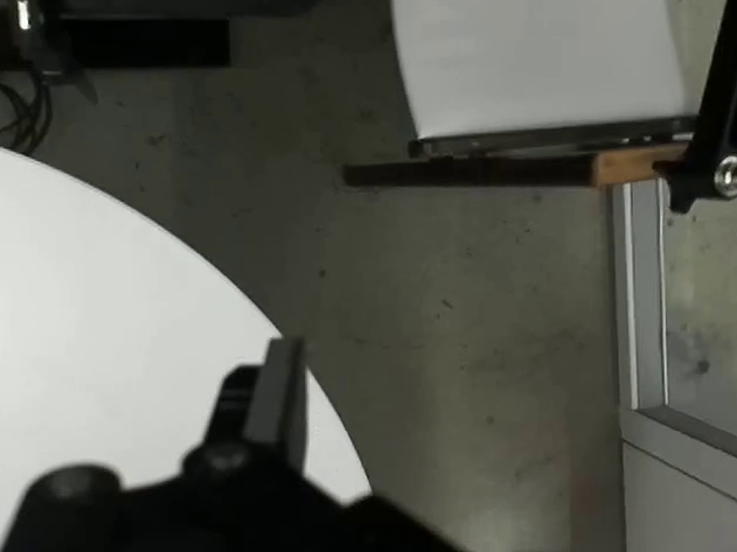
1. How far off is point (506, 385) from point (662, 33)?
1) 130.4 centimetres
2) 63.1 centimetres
2
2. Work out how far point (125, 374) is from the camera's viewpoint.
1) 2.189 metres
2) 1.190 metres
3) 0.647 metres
3
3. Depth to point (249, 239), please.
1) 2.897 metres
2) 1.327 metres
2
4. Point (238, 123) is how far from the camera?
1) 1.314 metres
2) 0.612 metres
1
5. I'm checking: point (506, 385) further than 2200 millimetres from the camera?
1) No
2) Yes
1
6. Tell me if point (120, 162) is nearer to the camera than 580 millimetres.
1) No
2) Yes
1
